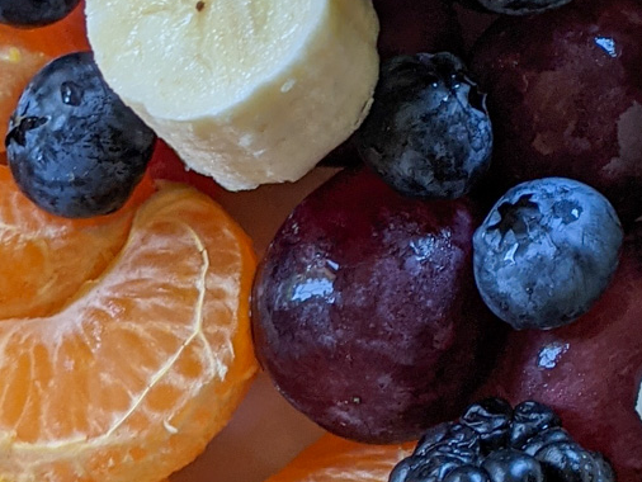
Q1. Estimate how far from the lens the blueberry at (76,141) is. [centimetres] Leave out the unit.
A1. 18.1

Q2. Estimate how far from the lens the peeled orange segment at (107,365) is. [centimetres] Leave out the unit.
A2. 18.3

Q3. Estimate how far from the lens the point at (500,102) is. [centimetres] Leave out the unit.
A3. 18.8

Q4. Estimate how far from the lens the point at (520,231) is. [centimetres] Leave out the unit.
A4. 17.7

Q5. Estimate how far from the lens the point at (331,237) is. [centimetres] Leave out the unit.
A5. 18.4

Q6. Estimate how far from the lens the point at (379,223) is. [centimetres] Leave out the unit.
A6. 18.4

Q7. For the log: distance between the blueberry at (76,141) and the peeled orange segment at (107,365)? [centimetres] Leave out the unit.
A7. 2.2

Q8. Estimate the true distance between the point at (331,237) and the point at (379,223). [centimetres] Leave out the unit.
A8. 0.5

